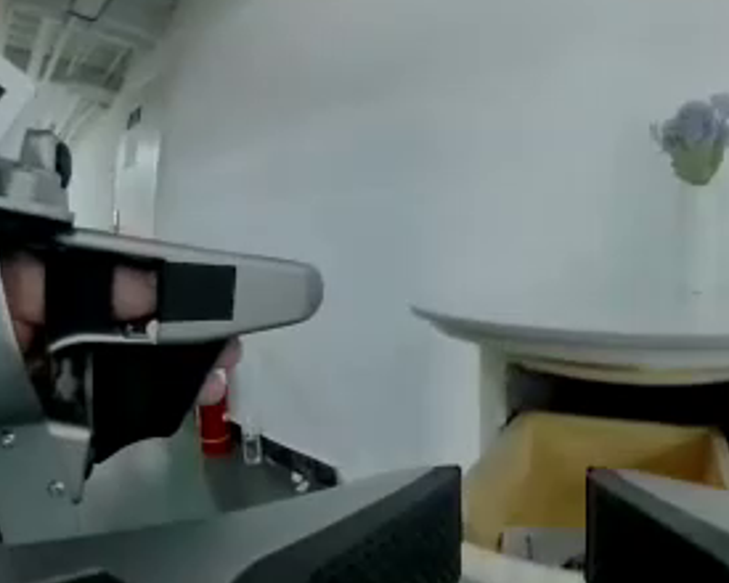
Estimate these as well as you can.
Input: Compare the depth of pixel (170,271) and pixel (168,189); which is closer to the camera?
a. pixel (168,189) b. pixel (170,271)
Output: b
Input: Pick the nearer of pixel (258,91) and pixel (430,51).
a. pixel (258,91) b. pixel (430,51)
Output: b
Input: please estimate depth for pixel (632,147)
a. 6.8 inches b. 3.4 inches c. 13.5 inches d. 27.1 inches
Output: d
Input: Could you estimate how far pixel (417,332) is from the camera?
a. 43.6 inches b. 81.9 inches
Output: a
